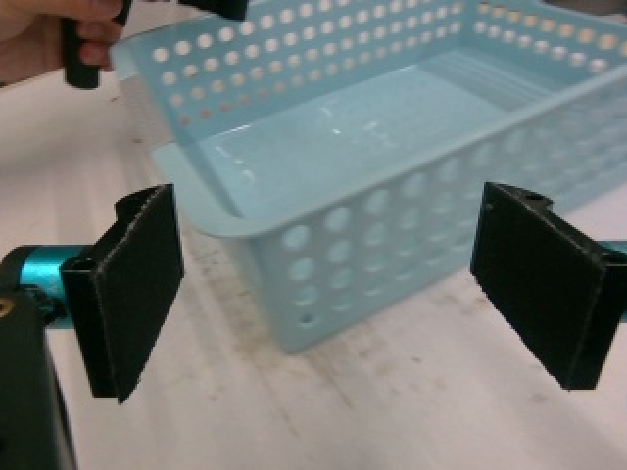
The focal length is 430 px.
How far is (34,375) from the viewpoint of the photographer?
53 millimetres

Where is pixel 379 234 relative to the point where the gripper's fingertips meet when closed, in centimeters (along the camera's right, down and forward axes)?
(2.1, -0.7, 4.8)

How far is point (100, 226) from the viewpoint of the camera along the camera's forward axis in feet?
0.85

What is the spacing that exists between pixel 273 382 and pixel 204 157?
0.18 m

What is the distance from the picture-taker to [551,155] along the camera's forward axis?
0.610ft

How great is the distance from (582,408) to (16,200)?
347 millimetres

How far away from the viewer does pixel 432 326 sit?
18.6 centimetres

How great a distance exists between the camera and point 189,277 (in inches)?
8.70

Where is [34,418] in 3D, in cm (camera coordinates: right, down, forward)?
(-3.2, 2.1, 4.7)

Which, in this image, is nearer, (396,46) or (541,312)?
(541,312)

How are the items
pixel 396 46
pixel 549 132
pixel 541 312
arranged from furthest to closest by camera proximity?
pixel 396 46 → pixel 549 132 → pixel 541 312

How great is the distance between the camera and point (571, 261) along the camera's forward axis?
8.1cm

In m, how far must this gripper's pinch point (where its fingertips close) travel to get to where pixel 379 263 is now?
0.06

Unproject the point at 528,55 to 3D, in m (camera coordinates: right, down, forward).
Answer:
(0.161, -0.135, 0.326)

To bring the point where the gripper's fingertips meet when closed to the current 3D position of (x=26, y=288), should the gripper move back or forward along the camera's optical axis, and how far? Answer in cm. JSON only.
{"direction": "back", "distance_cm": 3.5}

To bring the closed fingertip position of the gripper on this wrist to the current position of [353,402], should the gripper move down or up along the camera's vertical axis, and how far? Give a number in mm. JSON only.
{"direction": "down", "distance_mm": 58}

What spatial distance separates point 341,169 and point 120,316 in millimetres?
212

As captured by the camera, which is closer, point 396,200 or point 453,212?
point 396,200

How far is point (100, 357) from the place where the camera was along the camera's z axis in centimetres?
7.3

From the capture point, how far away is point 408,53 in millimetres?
358

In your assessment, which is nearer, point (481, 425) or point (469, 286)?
point (481, 425)

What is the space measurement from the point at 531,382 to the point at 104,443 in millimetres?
167

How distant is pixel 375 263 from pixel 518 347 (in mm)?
67

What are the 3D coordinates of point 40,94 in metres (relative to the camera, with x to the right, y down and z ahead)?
(-0.286, -0.147, 0.429)

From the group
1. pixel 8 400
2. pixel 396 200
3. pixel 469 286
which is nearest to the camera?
pixel 8 400

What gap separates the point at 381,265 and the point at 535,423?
7.8cm

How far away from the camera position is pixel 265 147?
301 millimetres
